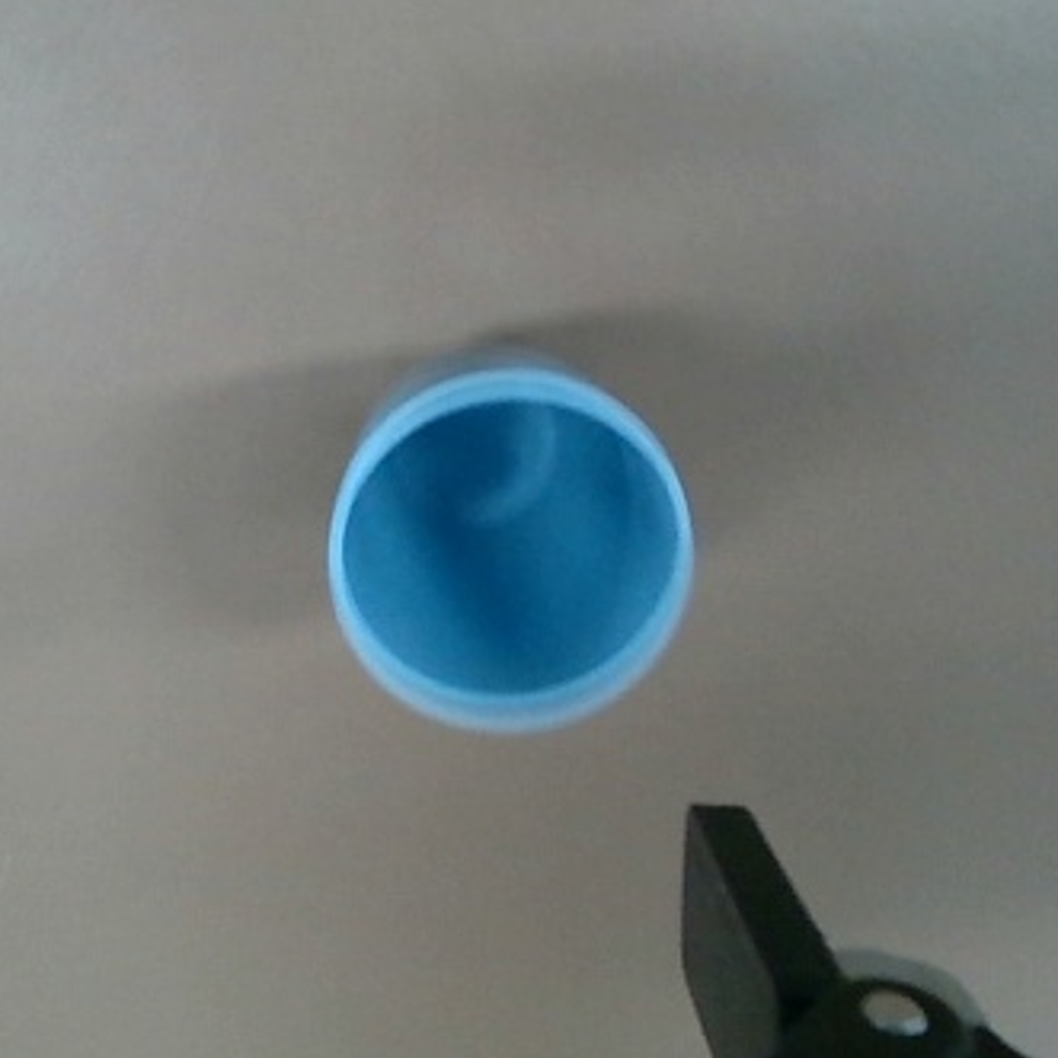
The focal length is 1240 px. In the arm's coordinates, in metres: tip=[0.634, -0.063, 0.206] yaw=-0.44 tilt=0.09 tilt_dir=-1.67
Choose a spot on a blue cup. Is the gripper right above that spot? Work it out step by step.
Blue cup: at (509, 525)
Going straight down, the gripper lands at: (333, 624)
Gap right in the image ~ 0.049 m
Gap up in the image ~ -0.006 m (as if seen from straight overhead; perspective puts the point's pixel above the landing spot)
Image right, in the arm's axes = (cos(yaw), sin(yaw)) = (cos(-0.44), sin(-0.44)) = (0.905, -0.426)
Image up, in the arm's axes = (-sin(yaw), cos(yaw)) = (0.426, 0.905)
Move = gap right * image right + gap up * image up = 0.049 * (0.905, -0.426) + (-0.006) * (0.426, 0.905) = (0.042, -0.026) m
New position = tip + move = (0.634, -0.063) + (0.042, -0.026) = (0.676, -0.089) m
Length of the move = sqrt(0.042**2 + (-0.026)**2) = 0.049 m
Lined up (within 0.02 m)? 0.049 >= 0.02, so no
